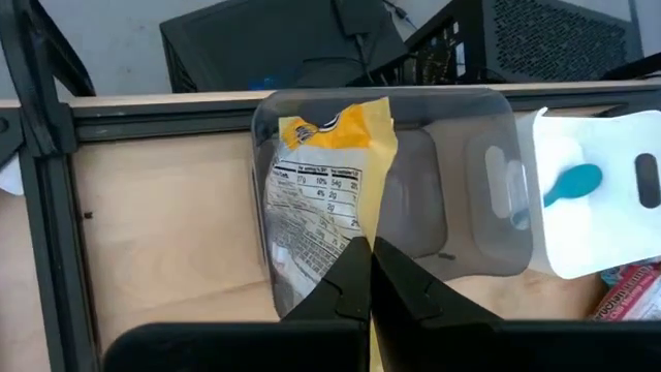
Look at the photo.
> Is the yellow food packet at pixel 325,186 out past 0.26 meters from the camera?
nope
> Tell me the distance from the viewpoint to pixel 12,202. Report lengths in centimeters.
roughly 20.0 centimeters
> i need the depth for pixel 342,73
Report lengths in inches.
roughly 27.9 inches
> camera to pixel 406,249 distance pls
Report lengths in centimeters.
roughly 30.0 centimeters
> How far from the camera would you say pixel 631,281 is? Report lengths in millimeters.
roughly 367 millimeters
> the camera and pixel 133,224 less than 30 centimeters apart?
yep
